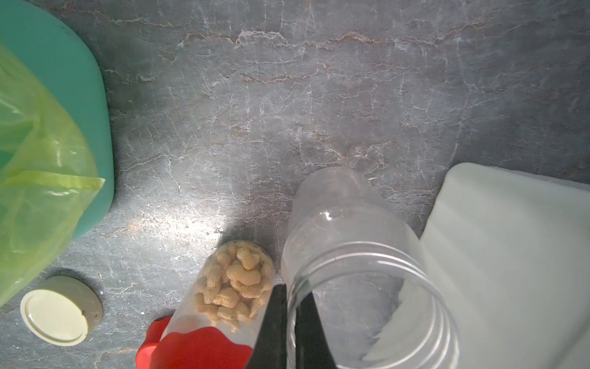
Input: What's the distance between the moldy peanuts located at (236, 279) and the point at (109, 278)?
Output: Straight line: 17.9cm.
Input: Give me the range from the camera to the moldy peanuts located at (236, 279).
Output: The moldy peanuts located at (236, 279) sits about 18.6cm away.
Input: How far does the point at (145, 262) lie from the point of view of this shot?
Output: That's 23.7cm.
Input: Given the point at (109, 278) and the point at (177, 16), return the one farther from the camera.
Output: That's the point at (109, 278).
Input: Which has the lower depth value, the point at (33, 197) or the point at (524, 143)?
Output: The point at (33, 197), it seems.
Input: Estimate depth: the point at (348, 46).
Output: Approximately 17.1cm.
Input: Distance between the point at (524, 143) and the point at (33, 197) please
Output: About 35.7cm apart.
